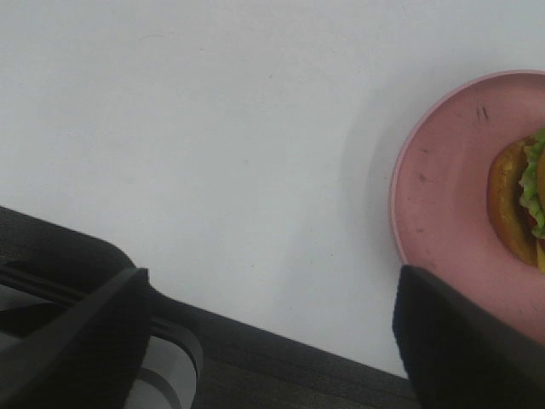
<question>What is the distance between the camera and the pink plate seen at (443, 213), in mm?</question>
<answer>Approximately 311 mm.</answer>
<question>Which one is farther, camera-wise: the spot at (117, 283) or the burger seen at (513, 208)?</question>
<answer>The burger seen at (513, 208) is deeper.</answer>
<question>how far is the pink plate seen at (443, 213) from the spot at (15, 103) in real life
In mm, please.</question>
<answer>~320 mm</answer>
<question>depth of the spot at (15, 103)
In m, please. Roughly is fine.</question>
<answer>Depth: 0.31 m.</answer>
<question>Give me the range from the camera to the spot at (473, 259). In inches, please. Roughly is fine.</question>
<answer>I'd estimate 12 in.</answer>
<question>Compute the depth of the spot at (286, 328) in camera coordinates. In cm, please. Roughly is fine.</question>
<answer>It's roughly 30 cm from the lens.</answer>
